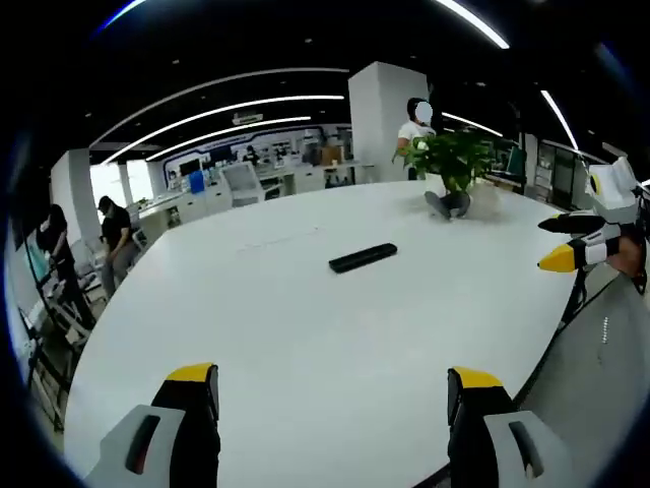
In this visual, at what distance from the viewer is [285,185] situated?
2.510 metres

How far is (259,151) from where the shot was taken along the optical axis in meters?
4.473

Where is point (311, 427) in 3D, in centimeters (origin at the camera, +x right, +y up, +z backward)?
(-2.4, -16.2, -16.3)

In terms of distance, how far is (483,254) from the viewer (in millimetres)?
412

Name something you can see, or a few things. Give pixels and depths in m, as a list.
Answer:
- leafy potted plant [452, 163]: 0.590 m
- black remote control [363, 257]: 0.430 m
- big white table [305, 346]: 0.260 m

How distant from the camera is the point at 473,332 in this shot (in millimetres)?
240

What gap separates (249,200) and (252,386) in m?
1.997

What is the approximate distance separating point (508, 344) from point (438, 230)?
40.1cm

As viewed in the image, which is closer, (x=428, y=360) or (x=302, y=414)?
(x=302, y=414)

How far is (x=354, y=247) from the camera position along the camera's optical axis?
1.620 feet

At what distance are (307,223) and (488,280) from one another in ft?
1.751

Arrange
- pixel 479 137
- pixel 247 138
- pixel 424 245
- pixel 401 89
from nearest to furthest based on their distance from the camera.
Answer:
pixel 424 245, pixel 479 137, pixel 401 89, pixel 247 138

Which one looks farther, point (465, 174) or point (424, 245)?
point (465, 174)

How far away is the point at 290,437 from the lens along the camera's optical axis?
152 mm

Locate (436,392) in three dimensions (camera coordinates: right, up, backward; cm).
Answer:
(10.7, -14.0, -18.0)

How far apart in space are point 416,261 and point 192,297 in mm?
466

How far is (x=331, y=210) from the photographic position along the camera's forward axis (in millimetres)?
773

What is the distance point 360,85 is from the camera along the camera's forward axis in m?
2.442
